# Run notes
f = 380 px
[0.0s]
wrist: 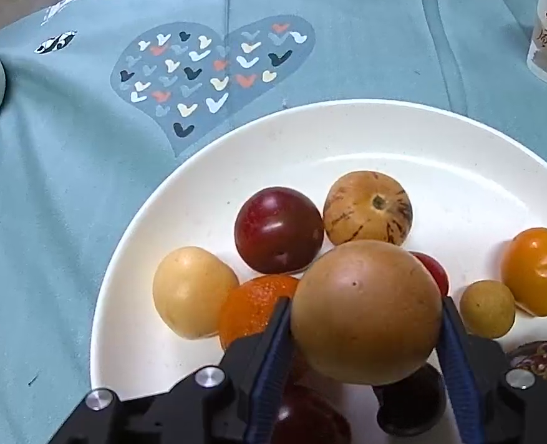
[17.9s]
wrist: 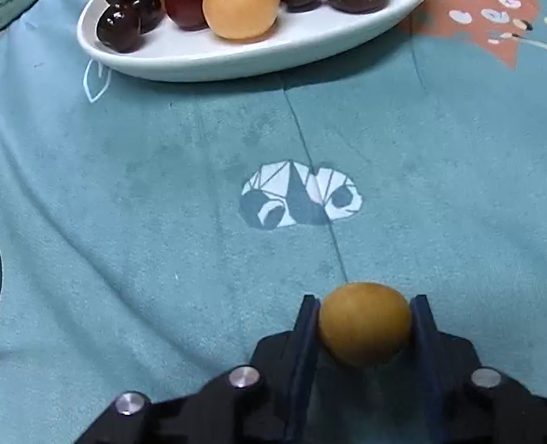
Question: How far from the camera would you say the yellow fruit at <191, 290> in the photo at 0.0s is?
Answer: The yellow fruit at <191, 290> in the photo at 0.0s lies at roughly 15.3 centimetres from the camera.

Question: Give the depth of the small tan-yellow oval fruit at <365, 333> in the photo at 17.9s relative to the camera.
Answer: The camera is separated from the small tan-yellow oval fruit at <365, 333> in the photo at 17.9s by 10.2 centimetres.

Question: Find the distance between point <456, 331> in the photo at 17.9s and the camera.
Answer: From the lens, point <456, 331> in the photo at 17.9s is about 11.5 centimetres away.

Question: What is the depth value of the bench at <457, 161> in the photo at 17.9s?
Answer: Along the camera's viewing axis, the bench at <457, 161> in the photo at 17.9s is 14.9 centimetres out.

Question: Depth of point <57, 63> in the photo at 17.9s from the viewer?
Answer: Point <57, 63> in the photo at 17.9s sits 26.2 centimetres from the camera.

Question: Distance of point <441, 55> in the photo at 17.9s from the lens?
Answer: Measured from the camera, point <441, 55> in the photo at 17.9s is 18.7 centimetres away.

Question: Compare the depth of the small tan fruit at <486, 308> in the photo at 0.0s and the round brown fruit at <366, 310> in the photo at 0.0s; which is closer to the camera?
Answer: Looking at the small tan fruit at <486, 308> in the photo at 0.0s and the round brown fruit at <366, 310> in the photo at 0.0s, what sits nearer the lens is the round brown fruit.

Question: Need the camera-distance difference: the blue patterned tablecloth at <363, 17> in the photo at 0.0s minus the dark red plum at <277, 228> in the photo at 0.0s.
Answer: From the camera, the blue patterned tablecloth at <363, 17> in the photo at 0.0s is more distant than the dark red plum at <277, 228> in the photo at 0.0s by 12.9 centimetres.

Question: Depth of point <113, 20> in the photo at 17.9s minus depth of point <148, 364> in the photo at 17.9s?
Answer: Point <113, 20> in the photo at 17.9s sits deeper in the scene than point <148, 364> in the photo at 17.9s, by 8.1 centimetres.

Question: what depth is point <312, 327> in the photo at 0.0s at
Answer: Measured from the camera, point <312, 327> in the photo at 0.0s is 10.1 centimetres away.

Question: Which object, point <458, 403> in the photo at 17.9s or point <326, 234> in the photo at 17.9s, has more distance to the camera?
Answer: Of the two, point <458, 403> in the photo at 17.9s and point <326, 234> in the photo at 17.9s, the farther is point <326, 234> in the photo at 17.9s.

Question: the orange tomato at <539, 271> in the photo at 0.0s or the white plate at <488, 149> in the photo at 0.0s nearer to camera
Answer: Looking at the orange tomato at <539, 271> in the photo at 0.0s and the white plate at <488, 149> in the photo at 0.0s, the camera sits closer to the orange tomato.

